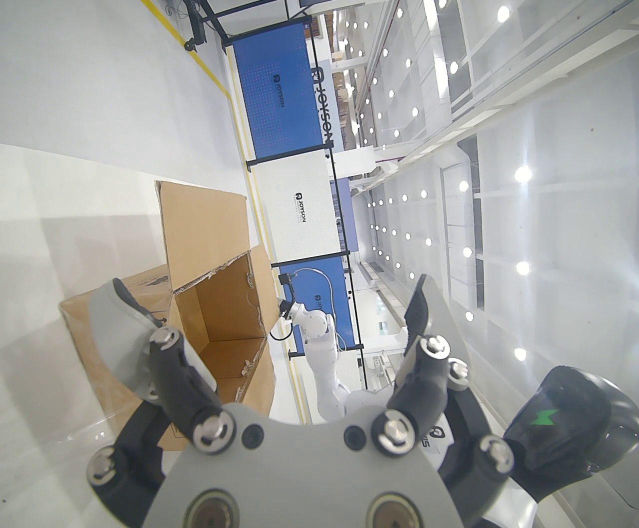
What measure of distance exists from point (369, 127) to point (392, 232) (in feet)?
10.832

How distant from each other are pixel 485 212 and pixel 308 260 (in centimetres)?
399.1

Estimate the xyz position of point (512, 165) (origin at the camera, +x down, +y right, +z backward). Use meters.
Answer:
(-1.702, 3.432, -3.739)

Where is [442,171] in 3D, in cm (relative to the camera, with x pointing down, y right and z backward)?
(-225.9, 321.5, -546.8)

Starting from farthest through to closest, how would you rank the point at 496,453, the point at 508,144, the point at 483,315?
the point at 483,315 → the point at 508,144 → the point at 496,453

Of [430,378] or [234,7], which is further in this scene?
[234,7]

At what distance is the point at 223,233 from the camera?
369mm

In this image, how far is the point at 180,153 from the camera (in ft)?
5.054

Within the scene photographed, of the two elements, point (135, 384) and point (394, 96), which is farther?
point (394, 96)

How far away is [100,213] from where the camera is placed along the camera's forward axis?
34.1 centimetres

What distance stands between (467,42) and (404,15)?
188.1 cm

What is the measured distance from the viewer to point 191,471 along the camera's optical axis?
0.051 metres

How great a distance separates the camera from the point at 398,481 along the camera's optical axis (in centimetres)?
5.0

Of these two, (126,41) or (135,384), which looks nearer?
(135,384)

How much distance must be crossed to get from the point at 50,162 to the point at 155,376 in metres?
0.377

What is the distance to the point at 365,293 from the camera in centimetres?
729.2

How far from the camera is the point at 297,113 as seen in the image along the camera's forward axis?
2540 millimetres

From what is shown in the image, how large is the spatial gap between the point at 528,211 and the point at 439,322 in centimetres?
499.5

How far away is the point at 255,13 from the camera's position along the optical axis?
7.368 ft

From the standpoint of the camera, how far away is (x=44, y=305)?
245mm

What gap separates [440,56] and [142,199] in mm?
6611

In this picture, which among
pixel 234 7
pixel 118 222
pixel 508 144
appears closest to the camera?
pixel 118 222

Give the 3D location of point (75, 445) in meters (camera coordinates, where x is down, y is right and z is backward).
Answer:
(0.199, -0.259, -0.241)
